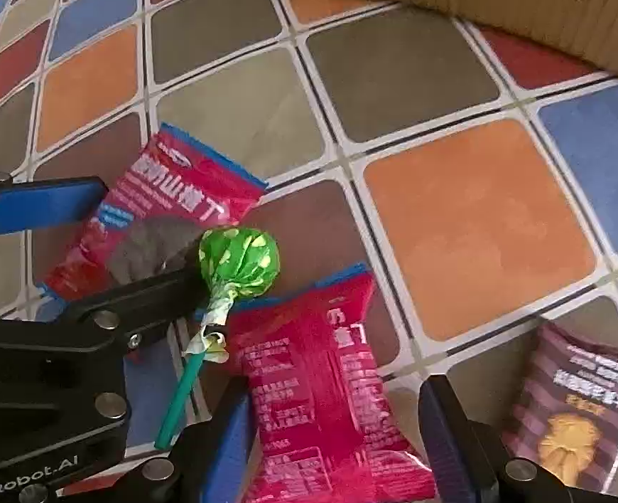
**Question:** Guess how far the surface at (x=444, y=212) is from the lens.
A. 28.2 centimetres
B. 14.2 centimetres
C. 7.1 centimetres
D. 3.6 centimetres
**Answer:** B

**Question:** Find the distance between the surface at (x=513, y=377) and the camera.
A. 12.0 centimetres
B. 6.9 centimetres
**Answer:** A

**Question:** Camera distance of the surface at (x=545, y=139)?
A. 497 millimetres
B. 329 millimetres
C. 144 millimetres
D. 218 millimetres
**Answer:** C

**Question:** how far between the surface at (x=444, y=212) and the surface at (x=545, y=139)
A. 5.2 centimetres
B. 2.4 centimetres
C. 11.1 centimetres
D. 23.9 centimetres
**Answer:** A

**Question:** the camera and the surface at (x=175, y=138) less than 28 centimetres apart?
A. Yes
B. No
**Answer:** A

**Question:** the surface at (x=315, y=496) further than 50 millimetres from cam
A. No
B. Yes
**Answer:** B

